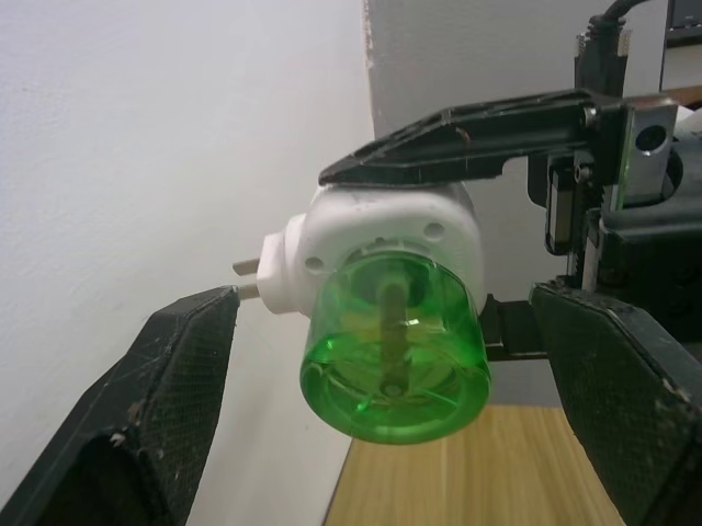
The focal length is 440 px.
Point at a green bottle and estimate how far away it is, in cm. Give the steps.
Pixel: (396, 373)
Endpoints: (395, 251), (395, 443)
Size in the image = 443 - 251 = 192 px
True size: about 4.4 cm
Depth = focal length * true size / size in the image = 440 * 4.4 / 192 = 10.1 cm
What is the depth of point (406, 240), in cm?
10.6
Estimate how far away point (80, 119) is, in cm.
15.0
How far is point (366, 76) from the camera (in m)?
0.531
